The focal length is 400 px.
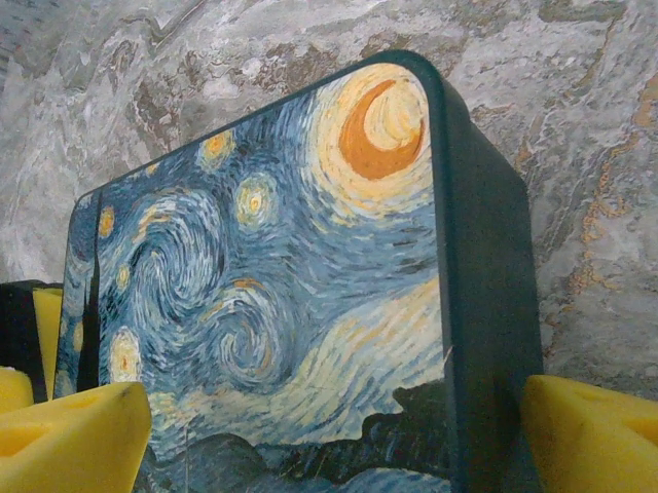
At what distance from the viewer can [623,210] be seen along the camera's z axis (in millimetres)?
115

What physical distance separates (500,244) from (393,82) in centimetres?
4.7

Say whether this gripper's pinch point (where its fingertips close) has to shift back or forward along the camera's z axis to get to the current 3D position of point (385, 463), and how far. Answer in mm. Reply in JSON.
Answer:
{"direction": "back", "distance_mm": 19}

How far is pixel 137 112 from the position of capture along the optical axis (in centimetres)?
32.1

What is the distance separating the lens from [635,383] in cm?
10.8

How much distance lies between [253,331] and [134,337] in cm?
5.9

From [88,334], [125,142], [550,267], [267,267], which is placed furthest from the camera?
[125,142]

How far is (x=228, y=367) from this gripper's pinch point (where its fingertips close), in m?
0.03

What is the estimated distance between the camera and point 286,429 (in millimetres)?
90

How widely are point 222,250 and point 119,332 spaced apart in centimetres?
6.1

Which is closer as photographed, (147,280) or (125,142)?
(147,280)

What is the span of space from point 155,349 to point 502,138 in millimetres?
135

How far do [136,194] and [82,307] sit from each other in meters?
0.06

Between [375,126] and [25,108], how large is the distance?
64.2cm

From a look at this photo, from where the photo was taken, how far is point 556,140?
12.8cm

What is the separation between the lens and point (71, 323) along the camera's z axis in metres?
0.17

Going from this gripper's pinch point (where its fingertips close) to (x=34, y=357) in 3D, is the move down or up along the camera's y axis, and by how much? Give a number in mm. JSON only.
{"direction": "down", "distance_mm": 21}

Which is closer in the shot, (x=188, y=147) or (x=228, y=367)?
(x=228, y=367)

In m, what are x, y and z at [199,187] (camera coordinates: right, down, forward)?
(-0.039, -0.018, 0.119)

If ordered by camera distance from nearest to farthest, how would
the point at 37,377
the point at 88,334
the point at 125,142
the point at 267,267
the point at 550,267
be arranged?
the point at 267,267 → the point at 550,267 → the point at 88,334 → the point at 37,377 → the point at 125,142

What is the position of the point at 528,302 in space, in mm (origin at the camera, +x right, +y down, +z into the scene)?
(57, 16, 115)

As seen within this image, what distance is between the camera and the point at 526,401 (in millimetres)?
92

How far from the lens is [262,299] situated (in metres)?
0.10

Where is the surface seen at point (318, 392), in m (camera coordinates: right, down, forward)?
(-0.003, 0.031, 0.086)

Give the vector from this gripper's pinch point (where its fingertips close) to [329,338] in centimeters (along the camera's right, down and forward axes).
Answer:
(-0.1, -1.6, -0.8)

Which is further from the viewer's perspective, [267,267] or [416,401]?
[267,267]

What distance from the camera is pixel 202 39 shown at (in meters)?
0.27
